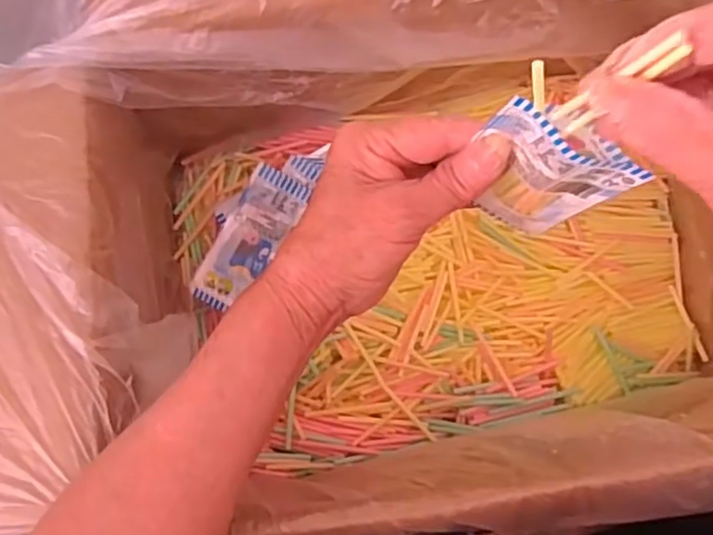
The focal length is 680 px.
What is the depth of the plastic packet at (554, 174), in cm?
30.4
